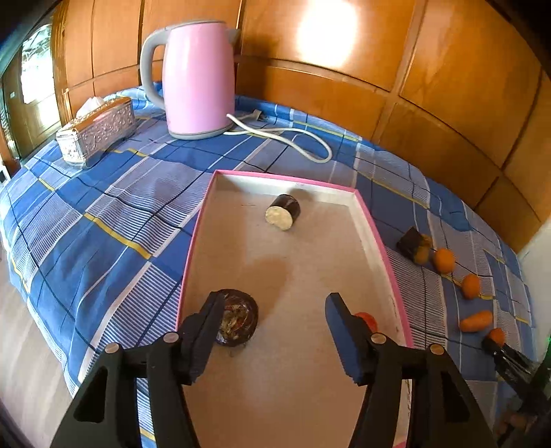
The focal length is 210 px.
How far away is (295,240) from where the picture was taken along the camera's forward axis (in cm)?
22.7

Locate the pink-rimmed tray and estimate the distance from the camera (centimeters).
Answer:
(372, 237), 22.2 centimeters

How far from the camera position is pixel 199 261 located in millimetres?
178

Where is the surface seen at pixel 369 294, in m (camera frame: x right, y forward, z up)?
(0.099, 0.198, -0.056)

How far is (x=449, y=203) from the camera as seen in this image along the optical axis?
1.189ft

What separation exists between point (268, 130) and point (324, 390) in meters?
0.44

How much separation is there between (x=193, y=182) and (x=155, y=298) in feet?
0.56

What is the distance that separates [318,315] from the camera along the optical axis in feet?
0.58

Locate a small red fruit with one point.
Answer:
(367,319)

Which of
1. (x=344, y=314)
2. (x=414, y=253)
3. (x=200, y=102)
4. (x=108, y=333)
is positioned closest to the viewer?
(x=344, y=314)

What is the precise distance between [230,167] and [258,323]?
228mm

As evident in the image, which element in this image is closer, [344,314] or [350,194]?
[344,314]

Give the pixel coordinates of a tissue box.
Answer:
(96,131)

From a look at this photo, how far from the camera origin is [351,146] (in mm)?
429

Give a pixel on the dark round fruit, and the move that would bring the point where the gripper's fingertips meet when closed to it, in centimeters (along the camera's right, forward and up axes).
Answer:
(238, 317), offset (-2.5, 1.2, -2.1)

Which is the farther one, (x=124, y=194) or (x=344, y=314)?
(x=124, y=194)

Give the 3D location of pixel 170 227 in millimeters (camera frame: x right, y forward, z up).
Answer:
(-114, 214, 14)

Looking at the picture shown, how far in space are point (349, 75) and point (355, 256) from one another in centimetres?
40.9

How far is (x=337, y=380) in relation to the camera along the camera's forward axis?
0.14 m

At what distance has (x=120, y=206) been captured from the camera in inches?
8.92

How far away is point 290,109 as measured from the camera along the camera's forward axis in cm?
43.5

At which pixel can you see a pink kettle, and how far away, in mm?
[197,75], 262 mm
